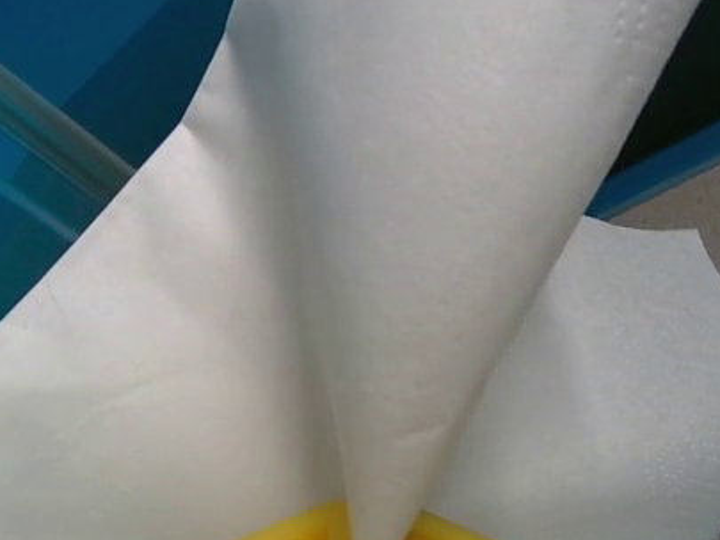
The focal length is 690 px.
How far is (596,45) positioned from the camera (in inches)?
2.53

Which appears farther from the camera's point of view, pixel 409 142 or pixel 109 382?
pixel 109 382

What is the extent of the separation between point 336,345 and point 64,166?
28.44 inches

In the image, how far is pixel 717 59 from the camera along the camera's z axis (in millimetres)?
627

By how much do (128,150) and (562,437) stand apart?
70.1 cm

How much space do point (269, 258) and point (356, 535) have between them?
0.131 feet

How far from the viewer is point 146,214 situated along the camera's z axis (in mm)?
102

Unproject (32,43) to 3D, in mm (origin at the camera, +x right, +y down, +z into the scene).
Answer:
(-311, -215, 656)

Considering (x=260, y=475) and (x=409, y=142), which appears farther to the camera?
(x=260, y=475)

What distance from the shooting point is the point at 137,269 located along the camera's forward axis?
10.1cm

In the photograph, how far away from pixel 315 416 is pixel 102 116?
69.1 cm

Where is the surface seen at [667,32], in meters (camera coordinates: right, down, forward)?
(0.030, -0.023, 0.067)

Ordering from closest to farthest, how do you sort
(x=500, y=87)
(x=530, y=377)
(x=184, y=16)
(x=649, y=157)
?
(x=500, y=87) → (x=530, y=377) → (x=184, y=16) → (x=649, y=157)

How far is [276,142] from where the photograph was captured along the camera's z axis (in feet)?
0.29

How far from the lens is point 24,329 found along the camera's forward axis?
0.10 meters

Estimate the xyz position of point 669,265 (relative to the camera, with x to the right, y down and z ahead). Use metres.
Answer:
(0.064, -0.001, 0.144)

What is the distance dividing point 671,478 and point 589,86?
82 millimetres

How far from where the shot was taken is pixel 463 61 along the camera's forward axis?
2.47 inches

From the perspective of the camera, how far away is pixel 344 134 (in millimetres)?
69

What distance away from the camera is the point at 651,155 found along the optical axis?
700mm

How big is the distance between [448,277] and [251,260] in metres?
0.04

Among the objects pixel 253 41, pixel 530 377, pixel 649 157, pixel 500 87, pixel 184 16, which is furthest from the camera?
pixel 649 157

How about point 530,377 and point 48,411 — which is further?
point 530,377
